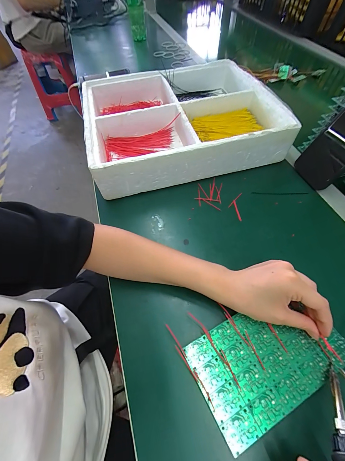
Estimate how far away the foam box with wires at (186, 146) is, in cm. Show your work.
Opposite edges: (87, 166), (300, 123)
Physical size: about 47.8 cm
Size in the image = sqrt((300 - 87)^2 + (166 - 123)^2) = 217 px
Focal length: about 210 px
Depth = focal length * physical size / size in the image = 210 * 47.8 / 217 = 46.3 cm
